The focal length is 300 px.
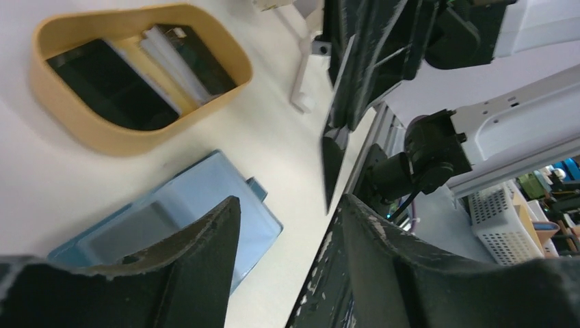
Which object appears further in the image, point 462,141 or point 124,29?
point 462,141

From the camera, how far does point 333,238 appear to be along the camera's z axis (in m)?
0.353

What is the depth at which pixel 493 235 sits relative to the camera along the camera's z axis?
26.88 inches

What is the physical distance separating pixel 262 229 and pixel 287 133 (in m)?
0.158

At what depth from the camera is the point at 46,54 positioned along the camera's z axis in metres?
0.201

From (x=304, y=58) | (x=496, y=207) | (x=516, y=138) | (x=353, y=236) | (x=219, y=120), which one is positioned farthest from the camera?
(x=496, y=207)

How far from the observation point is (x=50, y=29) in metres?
0.191

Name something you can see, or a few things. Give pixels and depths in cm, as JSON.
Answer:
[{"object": "oval wooden tray", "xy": [103, 140], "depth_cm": 19.7}, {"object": "thin black card", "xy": [332, 154], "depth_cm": 16.4}]

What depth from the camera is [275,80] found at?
42.4cm

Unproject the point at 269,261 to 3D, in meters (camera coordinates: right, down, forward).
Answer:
(-0.023, 0.091, 0.278)

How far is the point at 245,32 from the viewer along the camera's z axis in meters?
0.425

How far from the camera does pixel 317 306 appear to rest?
291 millimetres

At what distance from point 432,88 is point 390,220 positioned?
375 mm

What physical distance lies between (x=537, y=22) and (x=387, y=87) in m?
0.172

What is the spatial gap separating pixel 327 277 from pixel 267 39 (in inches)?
14.03

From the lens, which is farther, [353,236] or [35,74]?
[35,74]

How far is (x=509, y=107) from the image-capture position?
0.337m

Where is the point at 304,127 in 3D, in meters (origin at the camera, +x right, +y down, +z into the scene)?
(0.013, -0.053, 0.420)
